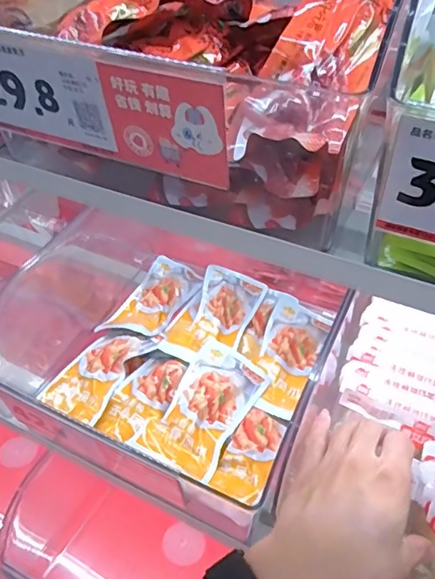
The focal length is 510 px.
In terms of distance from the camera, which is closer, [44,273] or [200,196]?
[200,196]

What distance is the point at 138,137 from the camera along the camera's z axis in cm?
27.5

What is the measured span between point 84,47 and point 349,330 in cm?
29.7

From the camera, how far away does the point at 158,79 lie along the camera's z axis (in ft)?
0.796

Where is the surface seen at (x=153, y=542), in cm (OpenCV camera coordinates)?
(-7.5, 29.7, 59.6)

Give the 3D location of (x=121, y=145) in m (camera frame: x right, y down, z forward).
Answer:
(-0.054, -0.081, 0.286)

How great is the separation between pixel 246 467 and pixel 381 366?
5.33 inches

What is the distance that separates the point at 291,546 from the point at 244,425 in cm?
17.0

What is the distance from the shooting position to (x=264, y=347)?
524 mm

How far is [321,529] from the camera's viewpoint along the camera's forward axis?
10.87 inches

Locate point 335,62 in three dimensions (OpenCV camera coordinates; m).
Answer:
(0.063, -0.122, 0.273)

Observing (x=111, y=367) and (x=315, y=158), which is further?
(x=111, y=367)

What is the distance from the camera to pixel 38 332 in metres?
0.513

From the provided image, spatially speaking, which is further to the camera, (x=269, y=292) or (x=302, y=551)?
(x=269, y=292)

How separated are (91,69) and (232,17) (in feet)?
0.496

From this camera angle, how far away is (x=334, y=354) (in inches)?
16.81

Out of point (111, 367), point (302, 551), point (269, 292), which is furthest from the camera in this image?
point (269, 292)

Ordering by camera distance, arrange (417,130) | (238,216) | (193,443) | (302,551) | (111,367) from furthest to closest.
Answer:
(111,367)
(193,443)
(238,216)
(302,551)
(417,130)

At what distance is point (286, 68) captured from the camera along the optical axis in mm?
285

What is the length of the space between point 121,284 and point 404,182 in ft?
1.387

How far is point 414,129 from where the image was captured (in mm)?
203

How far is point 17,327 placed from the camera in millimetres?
511

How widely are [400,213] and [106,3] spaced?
0.256 m
